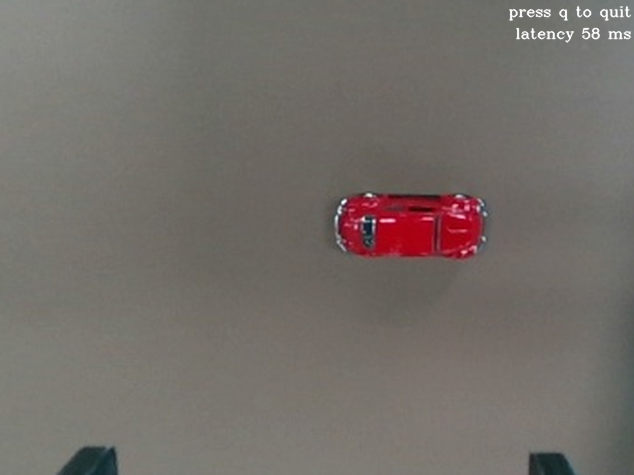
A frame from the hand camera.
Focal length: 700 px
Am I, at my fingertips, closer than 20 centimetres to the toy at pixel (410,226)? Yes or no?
No.
